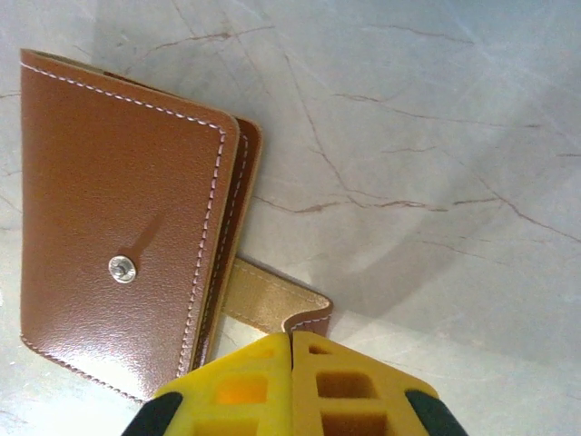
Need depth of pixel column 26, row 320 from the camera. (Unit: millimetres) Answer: I'd estimate 128 millimetres.
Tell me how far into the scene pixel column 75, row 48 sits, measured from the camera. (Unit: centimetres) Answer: That's 11.6 centimetres.
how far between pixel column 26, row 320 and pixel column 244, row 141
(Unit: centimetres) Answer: roughly 10.7 centimetres
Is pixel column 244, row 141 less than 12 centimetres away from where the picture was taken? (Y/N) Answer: Y
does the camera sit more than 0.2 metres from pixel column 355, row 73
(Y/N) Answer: N
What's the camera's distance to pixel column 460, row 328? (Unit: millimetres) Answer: It's roughly 97 millimetres from the lens.
